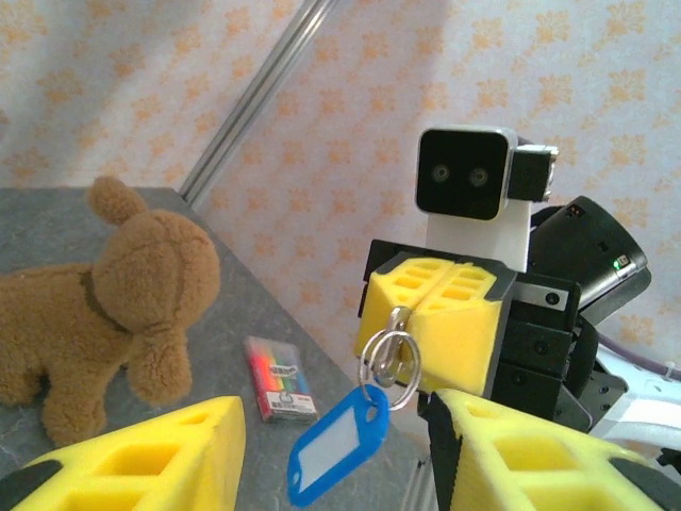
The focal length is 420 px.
In image coordinates where x increases rightward, what sign, positive or negative, does the horizontal displacement from the blue key tag located at x=335, y=442 to the brown teddy bear have?
Answer: negative
Would turning the camera left reduce the error in centring the brown teddy bear?
Answer: yes
